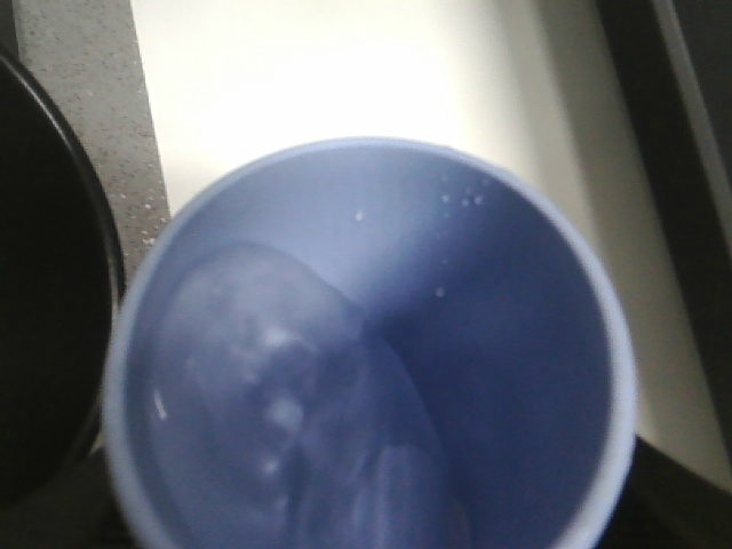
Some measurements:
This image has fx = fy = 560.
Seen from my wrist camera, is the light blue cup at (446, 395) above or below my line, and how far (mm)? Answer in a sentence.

In the tool frame, the up-or-down offset from the tool line to the light blue cup at (446, 395) is 4 millimetres up.

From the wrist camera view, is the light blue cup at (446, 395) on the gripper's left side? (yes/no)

no

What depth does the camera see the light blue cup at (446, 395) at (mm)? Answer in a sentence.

The range from the camera to the light blue cup at (446, 395) is 116 millimetres.

